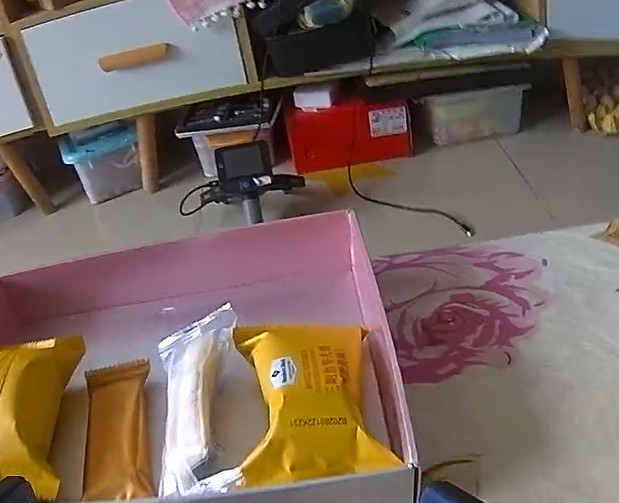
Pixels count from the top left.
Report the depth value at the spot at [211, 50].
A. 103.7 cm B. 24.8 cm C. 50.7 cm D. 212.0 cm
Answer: A.
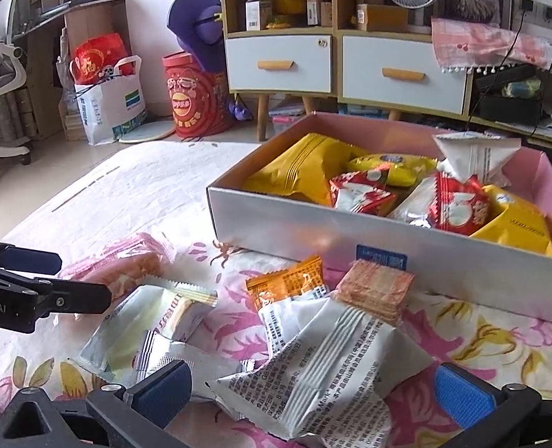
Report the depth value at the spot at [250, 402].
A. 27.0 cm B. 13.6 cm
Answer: B.
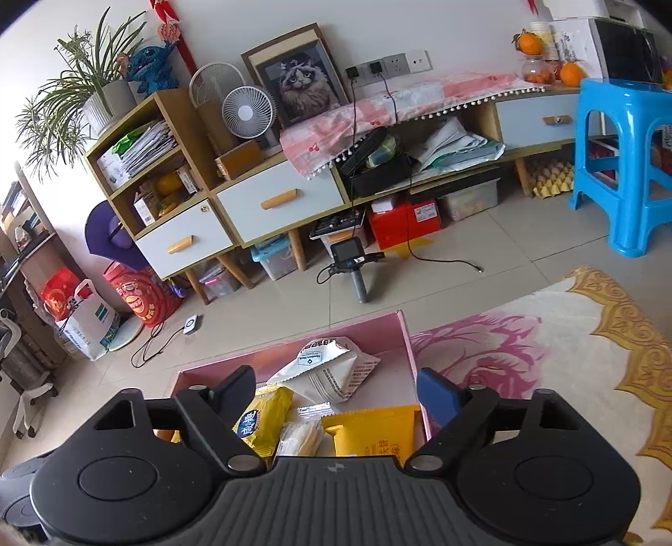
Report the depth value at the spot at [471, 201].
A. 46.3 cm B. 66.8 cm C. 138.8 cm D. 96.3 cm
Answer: D.
